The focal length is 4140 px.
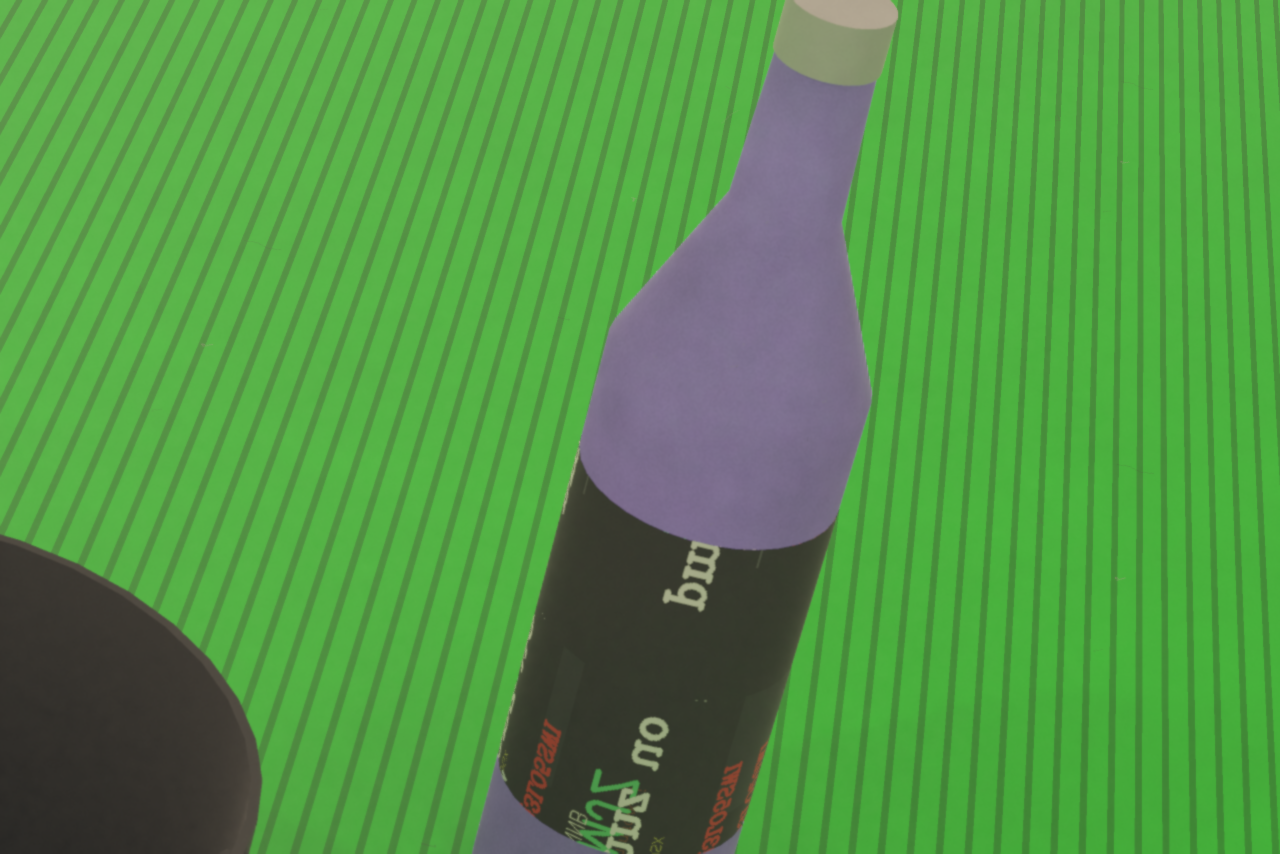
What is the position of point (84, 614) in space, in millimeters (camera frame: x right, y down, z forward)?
(-151, 51, 1126)

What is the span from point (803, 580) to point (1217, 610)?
0.340 meters

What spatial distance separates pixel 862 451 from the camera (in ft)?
4.926

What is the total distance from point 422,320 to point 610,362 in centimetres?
37.3

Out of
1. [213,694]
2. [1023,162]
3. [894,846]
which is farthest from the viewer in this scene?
[1023,162]

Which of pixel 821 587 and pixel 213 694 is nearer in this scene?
pixel 213 694

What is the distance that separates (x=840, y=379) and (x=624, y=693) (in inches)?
4.42

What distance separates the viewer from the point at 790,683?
136.4 centimetres

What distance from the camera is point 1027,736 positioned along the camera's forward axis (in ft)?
4.493

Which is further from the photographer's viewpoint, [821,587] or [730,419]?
[821,587]

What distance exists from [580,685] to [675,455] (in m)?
0.084

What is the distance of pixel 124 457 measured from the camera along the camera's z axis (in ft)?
4.550

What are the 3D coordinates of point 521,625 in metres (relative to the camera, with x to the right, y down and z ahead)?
(-0.039, 0.065, 1.356)

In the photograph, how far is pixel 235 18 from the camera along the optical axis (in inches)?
66.08

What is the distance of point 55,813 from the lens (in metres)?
1.157

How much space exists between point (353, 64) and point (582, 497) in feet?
1.782

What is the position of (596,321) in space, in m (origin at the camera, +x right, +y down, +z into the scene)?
(-0.016, -0.039, 1.537)

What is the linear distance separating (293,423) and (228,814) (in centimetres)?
36.0

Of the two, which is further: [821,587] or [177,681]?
[821,587]

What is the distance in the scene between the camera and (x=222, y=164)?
1.573m

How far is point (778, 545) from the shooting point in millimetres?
1146

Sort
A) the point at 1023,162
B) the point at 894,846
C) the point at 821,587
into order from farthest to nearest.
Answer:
the point at 1023,162, the point at 821,587, the point at 894,846

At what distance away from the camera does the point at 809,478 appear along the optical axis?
113.8 centimetres
